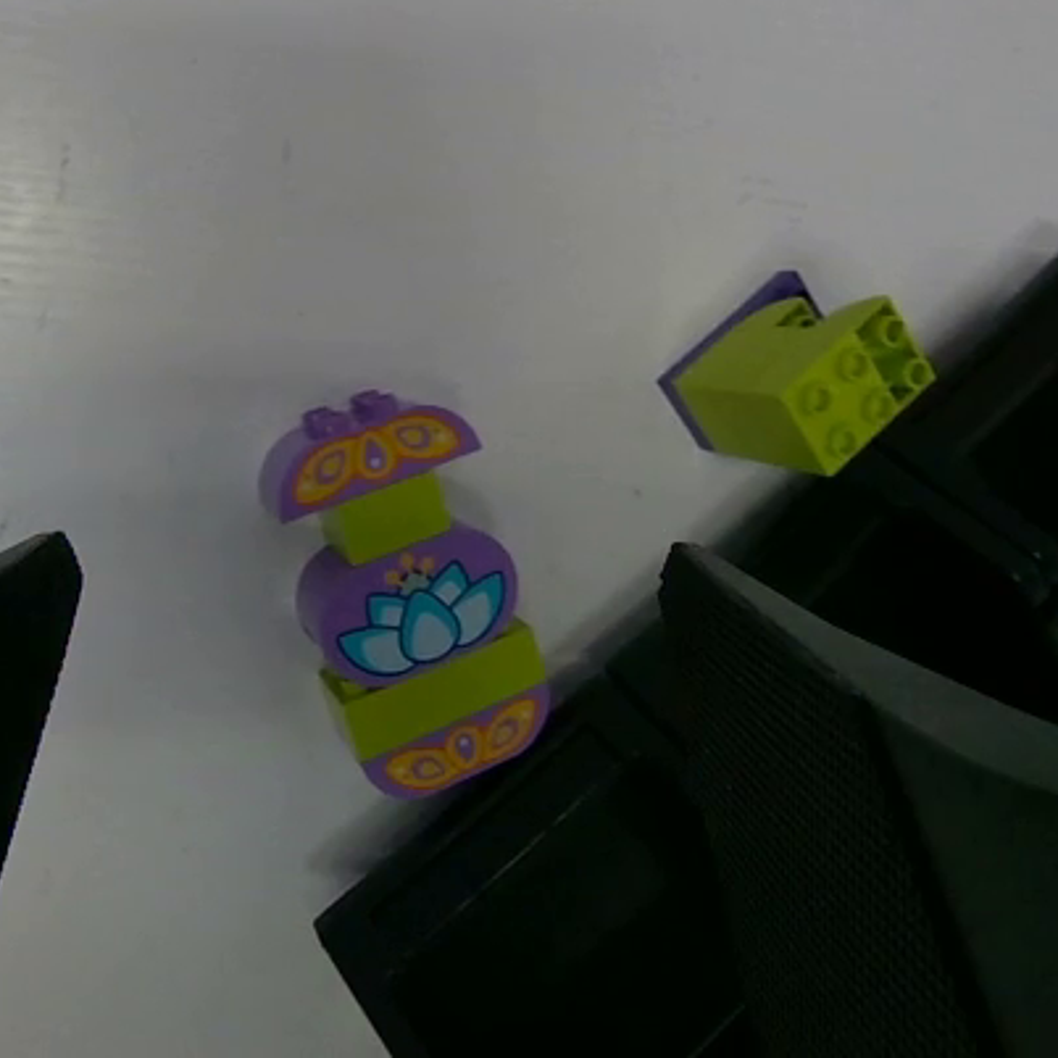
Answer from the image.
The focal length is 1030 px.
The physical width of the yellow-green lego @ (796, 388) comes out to 68 mm.
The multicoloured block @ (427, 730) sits 310 mm from the camera.
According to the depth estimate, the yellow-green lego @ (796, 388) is 295 mm from the camera.
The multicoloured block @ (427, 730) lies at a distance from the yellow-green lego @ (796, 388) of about 148 mm.
